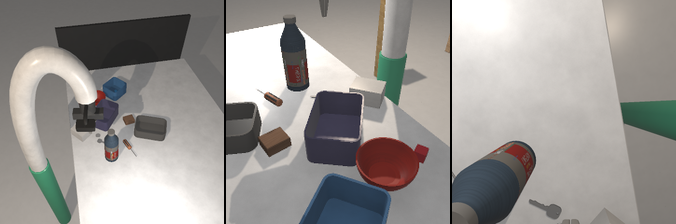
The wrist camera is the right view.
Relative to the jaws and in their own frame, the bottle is 7cm left, 1cm up and 2cm forward.
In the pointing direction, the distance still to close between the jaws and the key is 18cm.
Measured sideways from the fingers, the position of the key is 3cm left.
